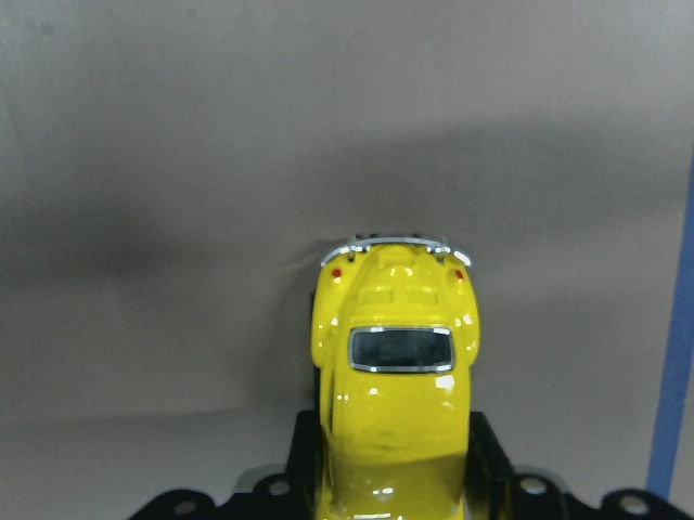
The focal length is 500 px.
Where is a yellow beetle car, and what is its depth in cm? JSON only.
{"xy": [396, 320], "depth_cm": 13.2}
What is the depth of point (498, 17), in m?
0.127
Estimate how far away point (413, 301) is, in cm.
13.4
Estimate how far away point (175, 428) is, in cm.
15.7
